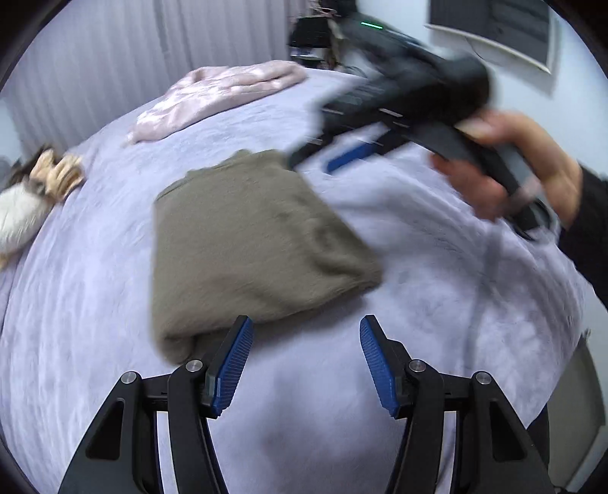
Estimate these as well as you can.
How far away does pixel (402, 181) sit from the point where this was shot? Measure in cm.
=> 31.1 cm.
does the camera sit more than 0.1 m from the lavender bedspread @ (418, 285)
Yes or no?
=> Yes.
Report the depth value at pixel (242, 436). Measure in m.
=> 0.146 m.
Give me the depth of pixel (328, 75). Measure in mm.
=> 688 mm.
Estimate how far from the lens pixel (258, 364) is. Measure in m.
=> 0.180 m.
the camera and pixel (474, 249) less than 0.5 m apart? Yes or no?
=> Yes.
